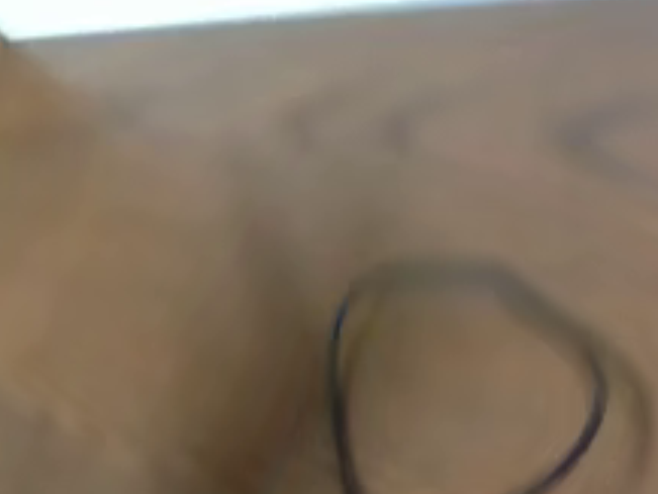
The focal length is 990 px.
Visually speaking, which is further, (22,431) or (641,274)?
(22,431)

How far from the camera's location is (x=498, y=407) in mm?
456

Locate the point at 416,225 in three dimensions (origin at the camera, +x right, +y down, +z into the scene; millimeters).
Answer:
(43, -11, 548)

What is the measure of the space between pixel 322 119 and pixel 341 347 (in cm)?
18.0

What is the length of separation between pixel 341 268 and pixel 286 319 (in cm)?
4.1

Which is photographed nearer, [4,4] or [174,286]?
[174,286]

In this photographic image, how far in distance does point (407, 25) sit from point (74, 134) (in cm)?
31.5

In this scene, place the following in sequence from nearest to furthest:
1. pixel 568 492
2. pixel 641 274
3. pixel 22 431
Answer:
pixel 568 492
pixel 641 274
pixel 22 431

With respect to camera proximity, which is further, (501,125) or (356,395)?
(501,125)

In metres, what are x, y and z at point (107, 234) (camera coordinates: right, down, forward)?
(-0.161, -0.009, 0.706)

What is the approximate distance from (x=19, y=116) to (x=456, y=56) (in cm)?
46.6

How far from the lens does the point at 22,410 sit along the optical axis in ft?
2.098

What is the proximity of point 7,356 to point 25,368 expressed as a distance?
0.094 feet

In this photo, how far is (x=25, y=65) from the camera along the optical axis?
976 millimetres

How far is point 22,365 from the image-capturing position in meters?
0.671

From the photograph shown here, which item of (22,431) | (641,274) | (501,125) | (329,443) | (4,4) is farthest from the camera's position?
(4,4)

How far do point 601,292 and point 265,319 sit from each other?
183mm

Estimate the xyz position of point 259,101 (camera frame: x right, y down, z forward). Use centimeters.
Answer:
(-5.0, -10.1, 69.6)

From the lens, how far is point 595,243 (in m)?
0.482

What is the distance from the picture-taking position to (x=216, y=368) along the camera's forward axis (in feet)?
1.852

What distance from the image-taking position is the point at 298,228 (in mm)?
596

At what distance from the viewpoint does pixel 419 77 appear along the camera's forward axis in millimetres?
620

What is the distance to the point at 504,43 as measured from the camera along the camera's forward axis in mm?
596
